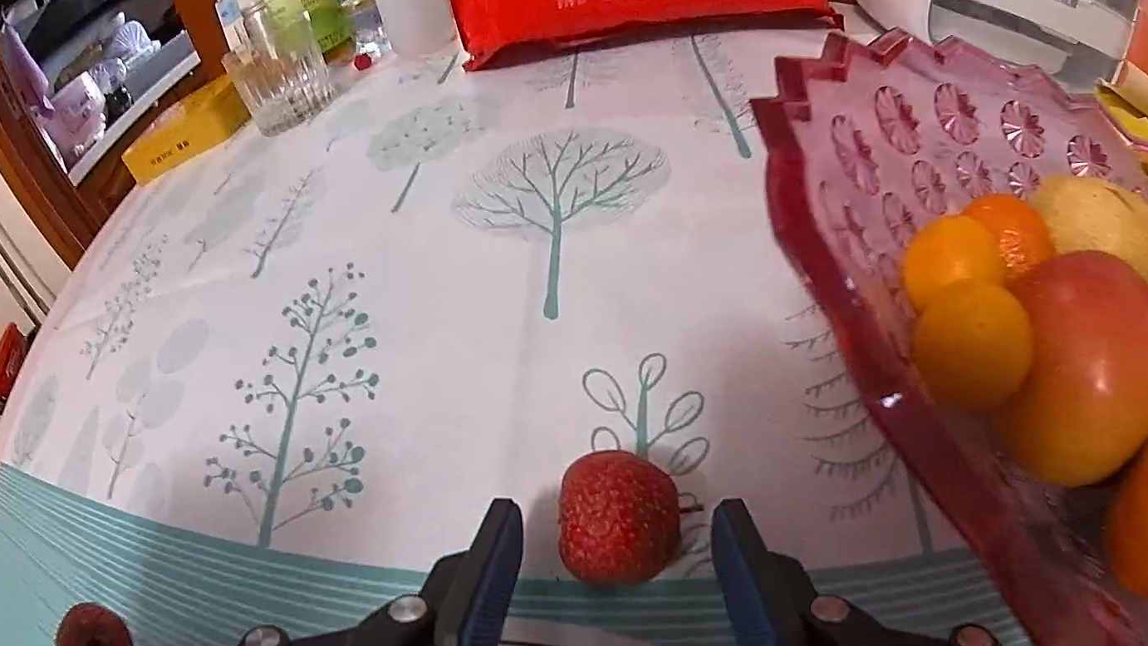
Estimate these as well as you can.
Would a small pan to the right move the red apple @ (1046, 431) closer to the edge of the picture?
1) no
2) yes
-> 1
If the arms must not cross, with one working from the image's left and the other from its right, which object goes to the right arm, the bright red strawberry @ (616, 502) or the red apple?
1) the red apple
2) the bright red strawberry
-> 1
